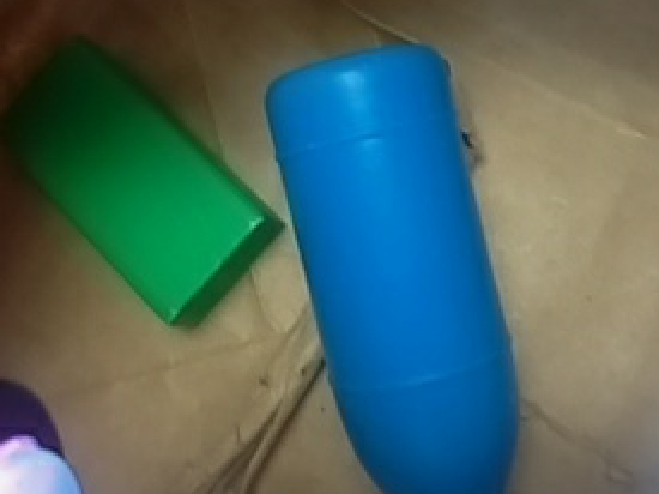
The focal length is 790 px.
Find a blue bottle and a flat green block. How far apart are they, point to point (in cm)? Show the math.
Blue bottle: at (408, 344), depth ≈ 13.0 cm
Flat green block: at (132, 173), depth ≈ 16.3 cm
Offset in the image plane ≈ 6.1 cm
Depth offset = 16.3 - 13.0 = 3.3 cm
Straight-line distance = √(offset in the image plane² + depth offset²) = √(6.1² + 3.3²) = 6.9 cm
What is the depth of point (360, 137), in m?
0.13
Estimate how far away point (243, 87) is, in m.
0.18
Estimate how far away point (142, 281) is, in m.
0.16
